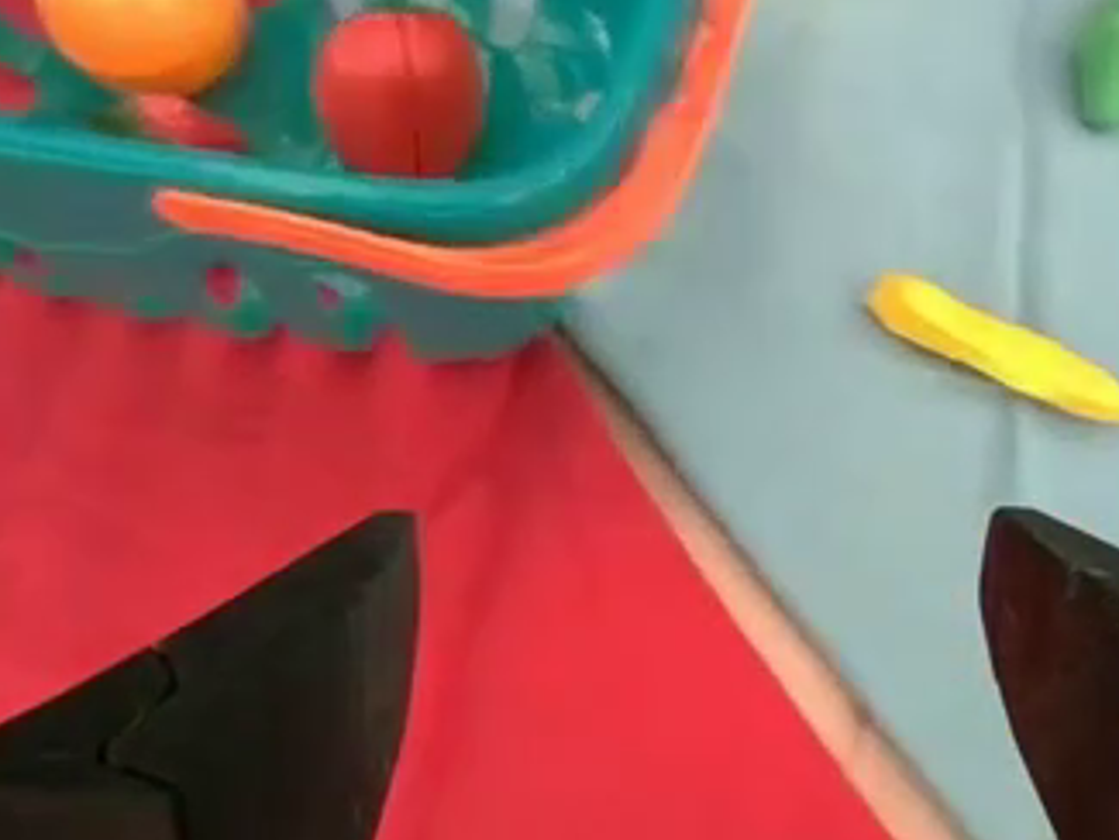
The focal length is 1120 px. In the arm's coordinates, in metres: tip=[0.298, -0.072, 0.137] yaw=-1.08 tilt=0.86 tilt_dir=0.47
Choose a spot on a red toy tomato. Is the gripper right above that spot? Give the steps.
Red toy tomato: pixel (401, 87)
Going straight down, the gripper lands at: (617, 797)
Offset right in the picture ≈ -0.052 m
Offset up in the picture ≈ 0.160 m
Picture right, in the arm's axes = (cos(yaw), sin(yaw)) = (cos(-1.08), sin(-1.08)) = (0.471, -0.882)
Picture up, in the arm's axes = (-sin(yaw), cos(yaw)) = (0.882, 0.471)
Move = offset right * picture right + offset up * picture up = -0.052 * (0.471, -0.882) + 0.160 * (0.882, 0.471) = (0.117, 0.121) m
Target = tip + move = (0.298, -0.072) + (0.117, 0.121) = (0.415, 0.049) m
Length of the move = sqrt(0.117^2 + 0.121^2) = 0.168 m
Lined up (within 0.02 m)? 0.168 >= 0.02, so no
